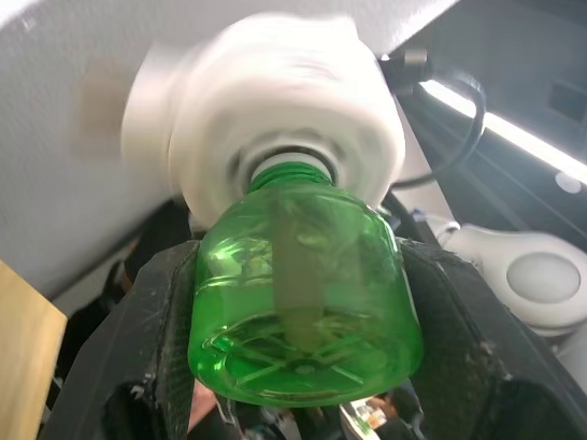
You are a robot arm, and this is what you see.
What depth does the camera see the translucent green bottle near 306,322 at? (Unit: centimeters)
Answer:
around 7.0 cm
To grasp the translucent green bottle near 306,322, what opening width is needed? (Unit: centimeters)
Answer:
around 3.9 cm
